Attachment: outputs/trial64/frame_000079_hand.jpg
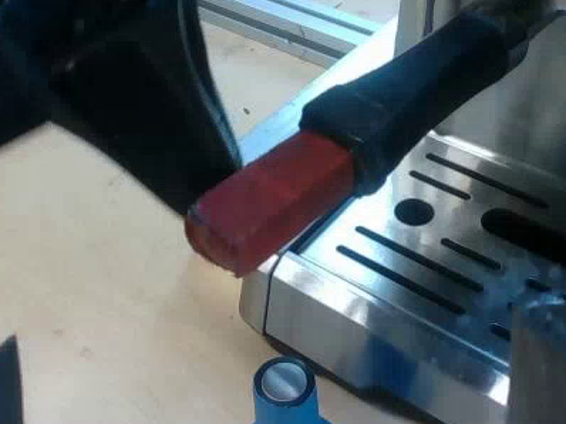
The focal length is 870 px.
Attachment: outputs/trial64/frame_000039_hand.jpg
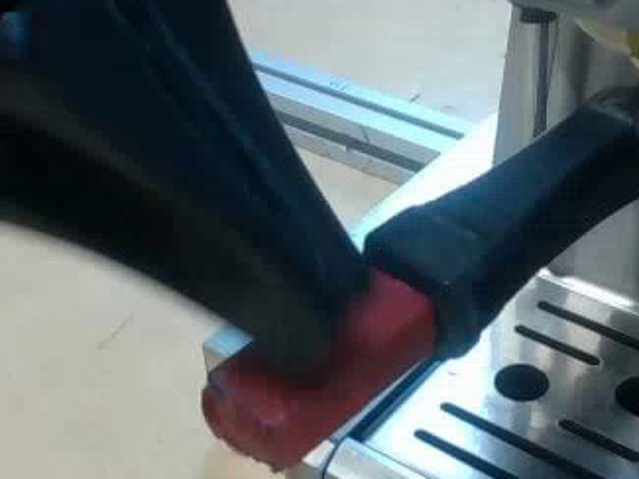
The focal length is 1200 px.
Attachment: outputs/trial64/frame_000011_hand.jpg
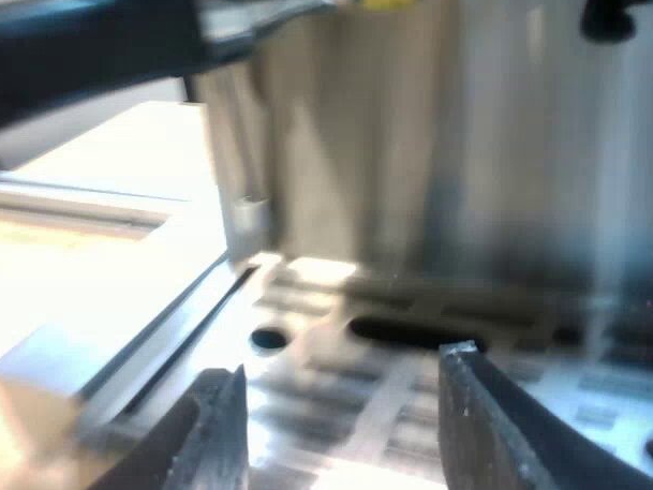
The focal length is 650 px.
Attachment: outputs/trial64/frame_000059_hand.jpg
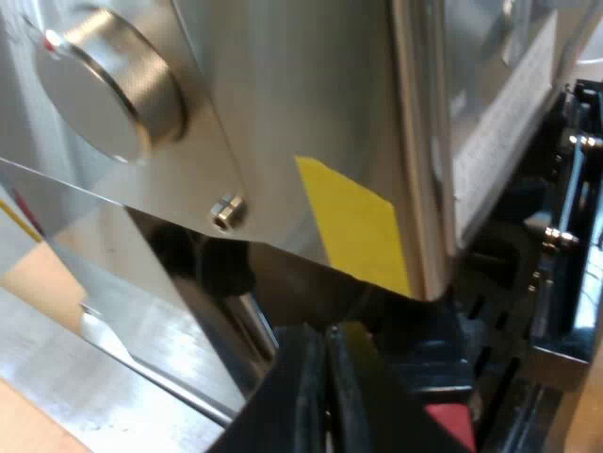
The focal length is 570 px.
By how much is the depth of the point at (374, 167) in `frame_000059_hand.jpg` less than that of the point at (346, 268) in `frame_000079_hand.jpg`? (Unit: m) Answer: 0.279 meters
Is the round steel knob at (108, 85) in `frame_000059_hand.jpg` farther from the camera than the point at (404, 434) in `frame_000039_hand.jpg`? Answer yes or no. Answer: No
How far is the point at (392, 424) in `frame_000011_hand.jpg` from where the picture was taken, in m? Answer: About 0.219 meters
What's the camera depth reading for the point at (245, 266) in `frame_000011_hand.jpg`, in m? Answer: About 0.318 meters
